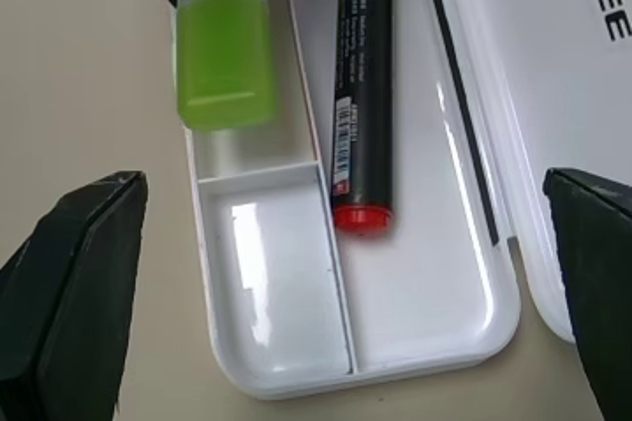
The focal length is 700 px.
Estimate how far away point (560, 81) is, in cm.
18.9
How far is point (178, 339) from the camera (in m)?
0.206
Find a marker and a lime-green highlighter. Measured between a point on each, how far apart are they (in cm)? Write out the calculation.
Marker: at (365, 64), depth ≈ 21.2 cm
Lime-green highlighter: at (224, 55), depth ≈ 19.0 cm
Offset in the image plane ≈ 4.1 cm
Depth offset = 21.2 - 19.0 = 2.2 cm
Total distance = sqrt(offset in the image plane^2 + depth offset^2) = sqrt(4.1^2 + 2.2^2) = 4.7 cm
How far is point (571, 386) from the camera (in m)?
0.198
